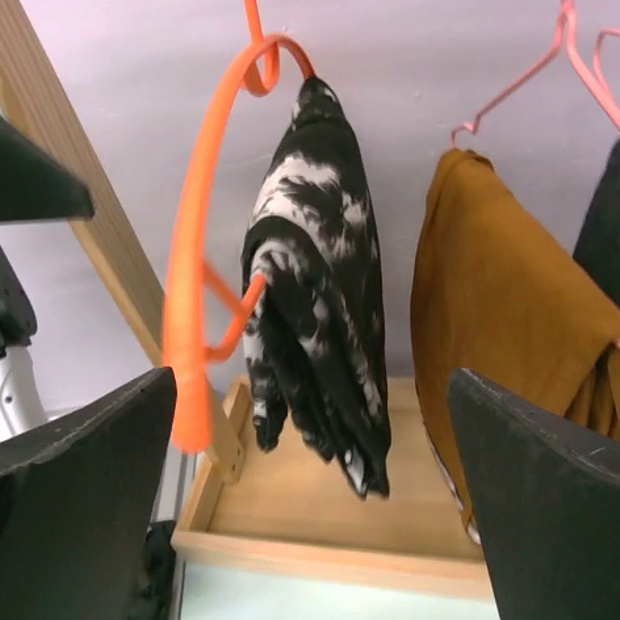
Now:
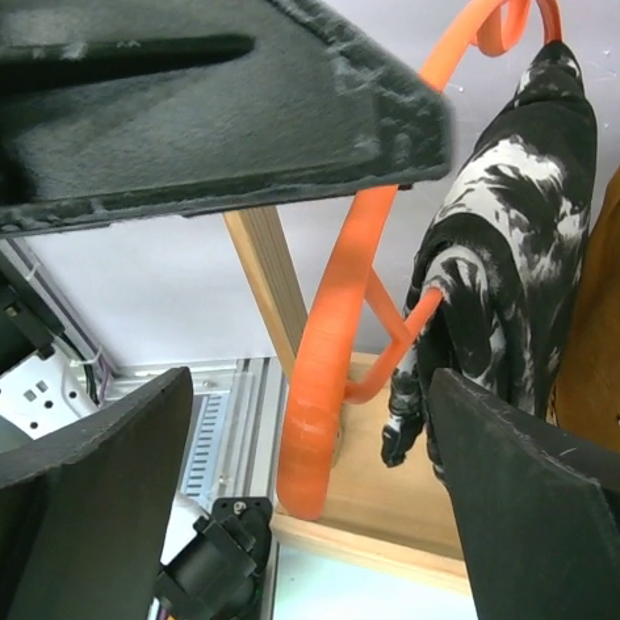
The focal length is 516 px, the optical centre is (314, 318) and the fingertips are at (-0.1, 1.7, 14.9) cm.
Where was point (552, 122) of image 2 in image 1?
[322, 138]
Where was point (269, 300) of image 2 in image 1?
[136, 316]
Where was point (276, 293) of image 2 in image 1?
[141, 308]
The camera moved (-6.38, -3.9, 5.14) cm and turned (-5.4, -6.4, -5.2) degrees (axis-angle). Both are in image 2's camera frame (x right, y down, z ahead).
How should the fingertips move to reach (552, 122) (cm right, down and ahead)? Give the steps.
Match in image 1: (322, 138)
Lens distortion: small
Corrected for the turn = (322, 138) rotated by (5.4, 6.4, 5.2) degrees = (401, 84)
Shift in x = 401 − 552 = -151 px
Pixels from centre = 401 − 314 = 87 px
Depth = (focal length × move right − pixels from centre × move ahead) / shift = (516 × (-6.38) − 87 × 5.14) / (-151) = (-3292.08 − 447.18) / (-151) = -3739.26 / (-151) = 24.8 cm
Right of the camera ≈ 11.6 cm
Down from the camera ≈ -9.5 cm
From the fingertips = (right, down, depth) − fingertips = (11.6, -9.5, 24.8) − (-0.1, 1.7, 14.9) = (11.7, -11.2, 9.9) cm
Between the fingers? no
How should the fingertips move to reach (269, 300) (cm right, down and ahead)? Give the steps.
Match in image 1: (136, 316)
Lens distortion: small
Corrected for the turn = (136, 316) rotated by (5.4, 6.4, 5.2) degrees = (200, 255)
Shift in x = 200 − 269 = -69 px
Pixels from centre = 200 − 314 = -114 px
Depth = (focal length × move right − pixels from centre × move ahead) / shift = (516 × (-6.38) − (-114) × 5.14) / (-69) = (-3292.08 − (-585.96)) / (-69) = -2706.12 / (-69) = 39.2 cm
Right of the camera = (x − centre x) × depth / focal length = (269 − 314) × 39.2 / 516 = -3.4 cm
Down from the camera = (y − centre y) × depth / focal length = (300 − 318) × 39.2 / 516 = -1.4 cm
From the fingertips = (right, down, depth) − fingertips = (-3.4, -1.4, 39.2) − (-0.1, 1.7, 14.9) = (-3.3, -3.1, 24.3) cm
Between the fingers? no
